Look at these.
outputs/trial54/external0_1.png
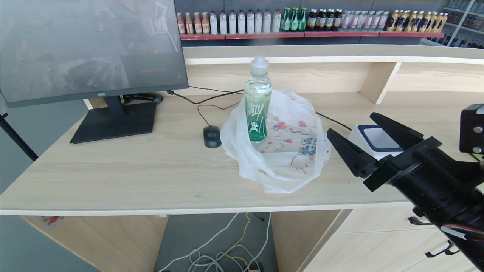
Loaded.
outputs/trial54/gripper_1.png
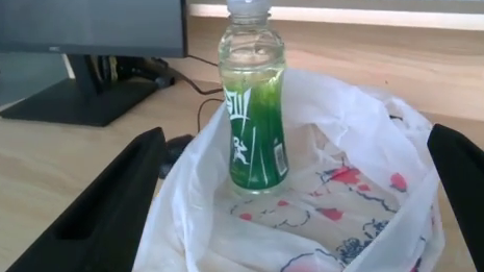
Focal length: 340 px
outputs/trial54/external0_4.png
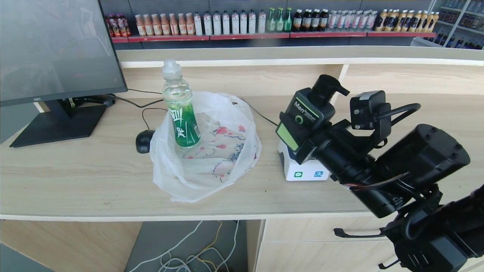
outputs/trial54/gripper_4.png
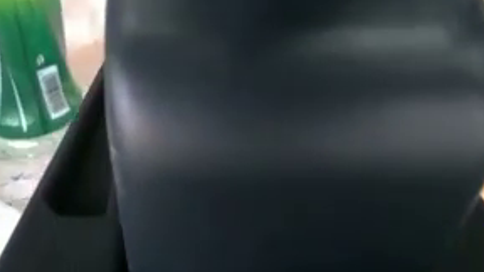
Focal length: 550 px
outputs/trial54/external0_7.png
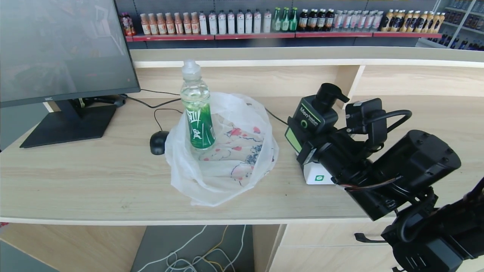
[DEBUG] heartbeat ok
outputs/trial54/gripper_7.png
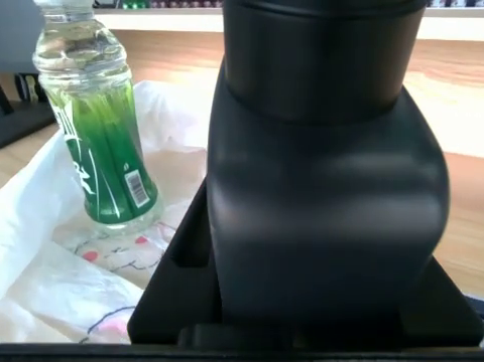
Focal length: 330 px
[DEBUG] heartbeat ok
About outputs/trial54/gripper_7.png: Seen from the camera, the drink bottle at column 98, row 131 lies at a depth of 28.4 cm.
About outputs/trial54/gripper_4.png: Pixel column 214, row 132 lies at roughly 5.2 cm from the camera.
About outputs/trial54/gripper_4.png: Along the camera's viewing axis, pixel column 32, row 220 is 7.8 cm out.
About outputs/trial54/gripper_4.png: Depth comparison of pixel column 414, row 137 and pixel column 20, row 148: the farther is pixel column 20, row 148.
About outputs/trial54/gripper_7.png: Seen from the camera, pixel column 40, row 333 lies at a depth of 23.5 cm.
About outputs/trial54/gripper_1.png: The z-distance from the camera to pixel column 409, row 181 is 36.0 cm.
